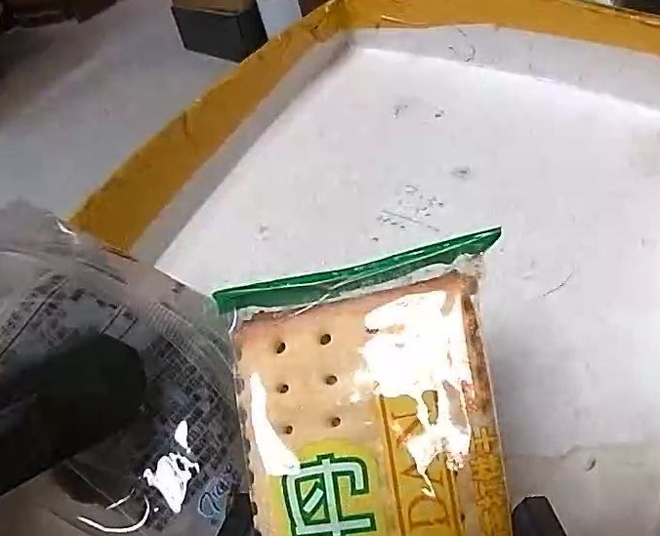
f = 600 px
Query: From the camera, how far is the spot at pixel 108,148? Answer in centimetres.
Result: 193.4
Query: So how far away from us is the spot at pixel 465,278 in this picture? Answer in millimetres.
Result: 105
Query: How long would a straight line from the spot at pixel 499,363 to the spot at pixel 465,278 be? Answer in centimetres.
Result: 7.0
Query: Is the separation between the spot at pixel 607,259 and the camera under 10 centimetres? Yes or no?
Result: no
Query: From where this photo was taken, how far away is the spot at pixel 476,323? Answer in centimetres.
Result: 10.2
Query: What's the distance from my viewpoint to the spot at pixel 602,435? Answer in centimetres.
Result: 14.3
